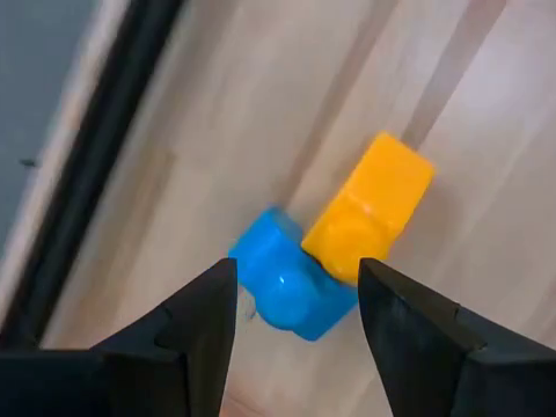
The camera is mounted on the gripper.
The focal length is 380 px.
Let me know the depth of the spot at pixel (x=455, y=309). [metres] 0.074
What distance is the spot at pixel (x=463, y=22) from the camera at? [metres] 0.170
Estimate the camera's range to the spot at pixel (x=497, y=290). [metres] 0.186
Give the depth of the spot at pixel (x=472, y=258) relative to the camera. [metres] 0.186
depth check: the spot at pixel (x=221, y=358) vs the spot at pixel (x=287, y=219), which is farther spot at pixel (x=287, y=219)
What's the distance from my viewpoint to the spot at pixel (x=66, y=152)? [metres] 0.194
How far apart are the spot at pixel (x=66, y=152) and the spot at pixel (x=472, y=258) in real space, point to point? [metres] 0.214
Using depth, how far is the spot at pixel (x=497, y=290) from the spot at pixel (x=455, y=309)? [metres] 0.135
